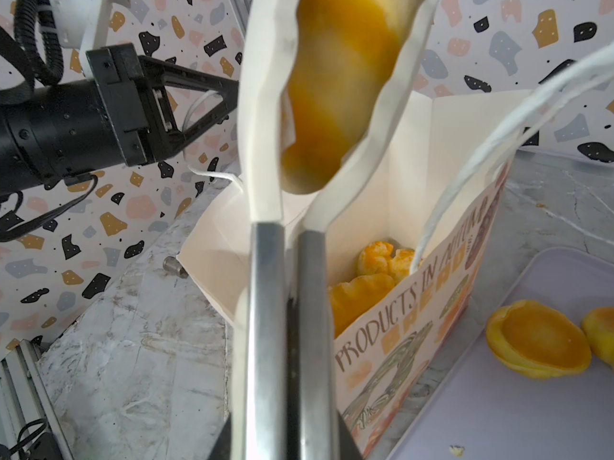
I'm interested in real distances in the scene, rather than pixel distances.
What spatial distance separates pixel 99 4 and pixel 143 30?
451 mm

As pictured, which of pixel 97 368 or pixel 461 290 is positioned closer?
pixel 461 290

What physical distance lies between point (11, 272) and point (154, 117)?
1.736 ft

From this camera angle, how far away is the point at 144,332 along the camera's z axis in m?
0.503

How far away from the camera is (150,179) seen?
663 millimetres

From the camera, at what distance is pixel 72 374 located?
48.9cm

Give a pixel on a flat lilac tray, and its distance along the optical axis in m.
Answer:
[576,455], 0.297 m

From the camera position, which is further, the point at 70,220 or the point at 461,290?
the point at 70,220

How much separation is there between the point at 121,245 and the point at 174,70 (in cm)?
53.3

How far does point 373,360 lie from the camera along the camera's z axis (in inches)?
6.79

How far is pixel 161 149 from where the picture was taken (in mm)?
229

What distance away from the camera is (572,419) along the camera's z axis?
313 millimetres

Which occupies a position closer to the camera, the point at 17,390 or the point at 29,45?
the point at 29,45

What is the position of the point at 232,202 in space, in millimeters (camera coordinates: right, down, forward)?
(-54, -18, 229)

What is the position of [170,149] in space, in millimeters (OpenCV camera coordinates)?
(-101, -55, 232)

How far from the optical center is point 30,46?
0.184 metres

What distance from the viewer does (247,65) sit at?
2.84 inches

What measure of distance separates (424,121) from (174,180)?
0.598 m

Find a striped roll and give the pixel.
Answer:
(349, 73)
